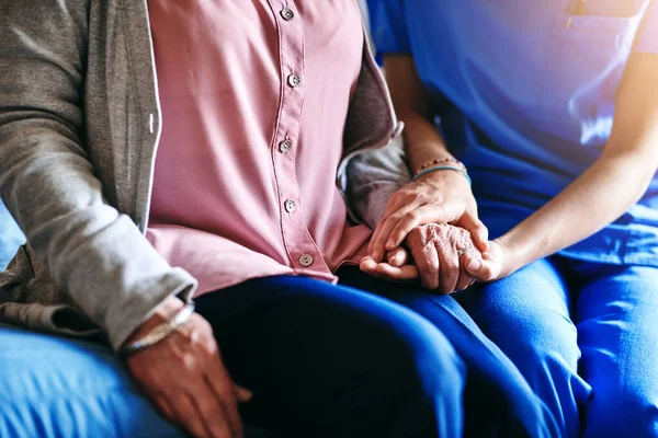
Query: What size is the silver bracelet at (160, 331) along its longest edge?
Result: Roughly 68 millimetres
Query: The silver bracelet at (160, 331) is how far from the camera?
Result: Roughly 838 millimetres
